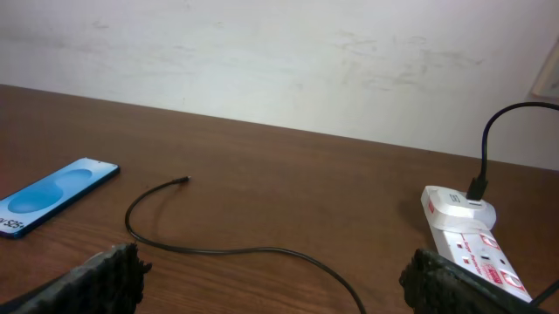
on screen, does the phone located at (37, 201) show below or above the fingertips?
above
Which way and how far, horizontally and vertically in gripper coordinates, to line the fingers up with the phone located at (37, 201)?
30.1 centimeters to the left and 12.7 centimeters down
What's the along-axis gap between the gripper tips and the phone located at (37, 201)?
22.2 centimeters
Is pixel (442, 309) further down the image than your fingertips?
yes
